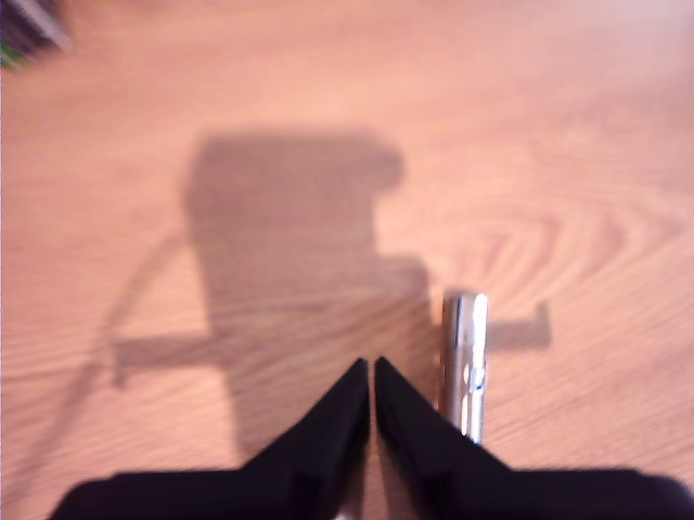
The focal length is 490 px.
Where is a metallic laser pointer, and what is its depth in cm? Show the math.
Pixel: (465, 363)
Opposite edges: (441, 366), (485, 367)
Span in pixels = √((485 − 441)² + (367 − 366)²) = 44 px
True span ≈ 1.8 cm
Distance from the camera = focal length × true span / span in pixels = 490 × 1.8 / 44 = 20.0 cm
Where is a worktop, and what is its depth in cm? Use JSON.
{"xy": [564, 152], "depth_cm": 23.4}
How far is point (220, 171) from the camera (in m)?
0.224
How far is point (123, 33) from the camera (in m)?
0.230
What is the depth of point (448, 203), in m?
0.227
